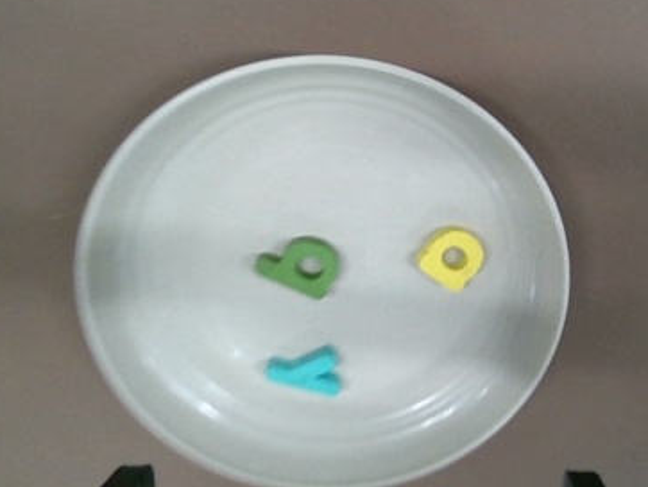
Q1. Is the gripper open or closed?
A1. Open

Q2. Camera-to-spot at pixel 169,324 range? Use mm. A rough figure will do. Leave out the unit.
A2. 313

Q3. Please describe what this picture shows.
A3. A pale round plate on a brownish surface holds three small letter-shaped pieces in green, yellow and turquoise, with dark gripper tips at the bottom edge.

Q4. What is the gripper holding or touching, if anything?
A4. Nothing

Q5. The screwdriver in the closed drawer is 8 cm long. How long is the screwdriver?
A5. The screwdriver is 8 cm long.

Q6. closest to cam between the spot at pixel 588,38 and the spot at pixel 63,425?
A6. spot at pixel 588,38

